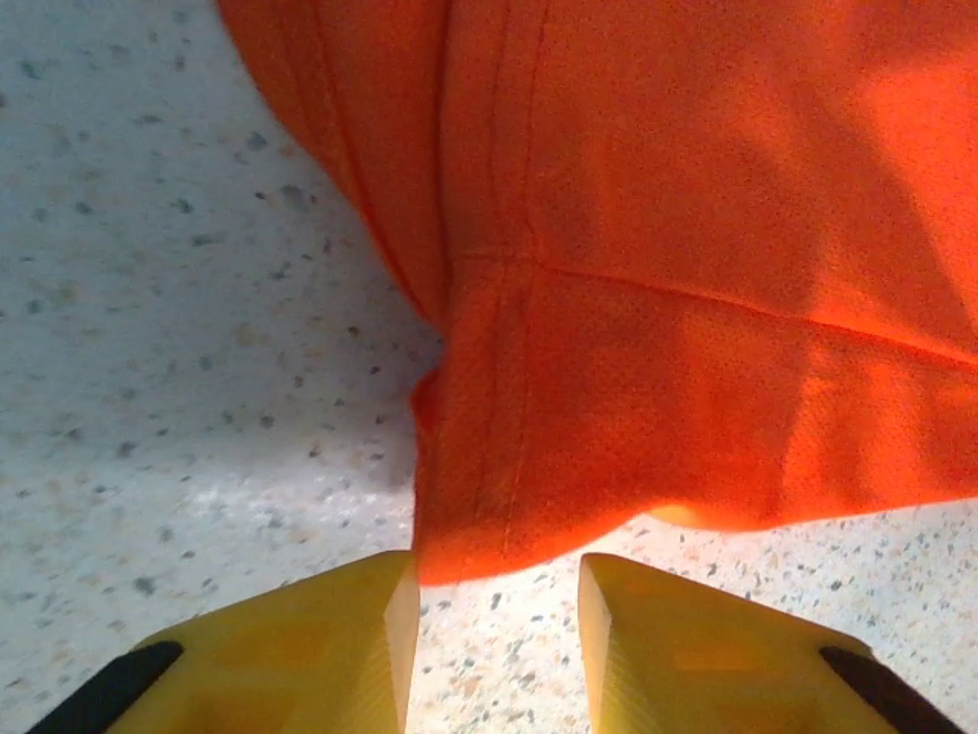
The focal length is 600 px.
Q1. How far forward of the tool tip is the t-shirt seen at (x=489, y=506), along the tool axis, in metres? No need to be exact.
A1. About 0.02 m

